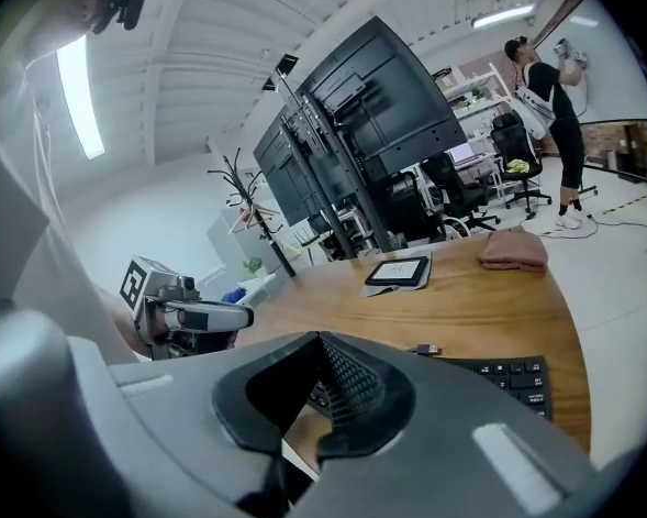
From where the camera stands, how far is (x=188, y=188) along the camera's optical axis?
1.720m

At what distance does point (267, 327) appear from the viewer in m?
0.541

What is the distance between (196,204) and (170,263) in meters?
0.819

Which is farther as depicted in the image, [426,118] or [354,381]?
[426,118]

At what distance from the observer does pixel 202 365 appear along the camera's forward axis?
54 millimetres

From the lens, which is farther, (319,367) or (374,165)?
(374,165)

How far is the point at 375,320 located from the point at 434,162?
1828 mm

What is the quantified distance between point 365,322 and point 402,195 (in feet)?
6.360

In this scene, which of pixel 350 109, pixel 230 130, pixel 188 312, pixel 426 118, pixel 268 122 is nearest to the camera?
pixel 188 312

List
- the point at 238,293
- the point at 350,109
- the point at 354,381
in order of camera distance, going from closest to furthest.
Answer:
the point at 354,381 → the point at 350,109 → the point at 238,293

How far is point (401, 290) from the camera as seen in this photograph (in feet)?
1.212

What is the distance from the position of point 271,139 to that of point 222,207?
1.502 metres

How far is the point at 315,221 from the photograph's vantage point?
9.937 feet

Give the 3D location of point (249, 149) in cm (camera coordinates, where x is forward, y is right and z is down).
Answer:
(229.5, -121.8, -181.1)

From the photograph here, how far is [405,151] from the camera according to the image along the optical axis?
21.23 inches

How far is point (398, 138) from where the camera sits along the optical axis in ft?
1.761

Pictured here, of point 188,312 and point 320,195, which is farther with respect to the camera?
point 320,195

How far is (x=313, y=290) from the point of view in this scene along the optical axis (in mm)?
631

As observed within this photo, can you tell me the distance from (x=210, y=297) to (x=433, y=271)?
49.62 inches

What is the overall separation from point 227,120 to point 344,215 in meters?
2.452

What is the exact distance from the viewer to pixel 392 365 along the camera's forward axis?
0.214 feet

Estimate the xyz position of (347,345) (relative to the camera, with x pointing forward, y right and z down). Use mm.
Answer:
(89, 14, 50)

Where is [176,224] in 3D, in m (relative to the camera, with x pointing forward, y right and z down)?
(1.579, -1.770, -0.401)
